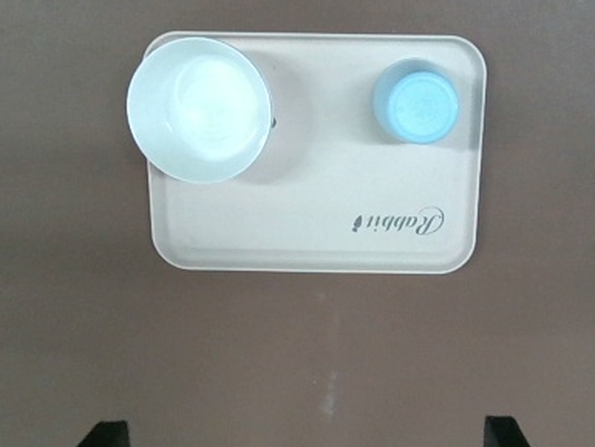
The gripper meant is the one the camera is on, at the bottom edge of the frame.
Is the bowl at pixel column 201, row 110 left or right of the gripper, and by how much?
4.8 inches left.
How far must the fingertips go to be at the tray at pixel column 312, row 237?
Approximately 16.2 inches.
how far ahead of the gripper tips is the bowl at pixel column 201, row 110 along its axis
Approximately 15.0 inches.
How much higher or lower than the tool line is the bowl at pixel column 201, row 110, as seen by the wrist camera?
4.4 inches up.
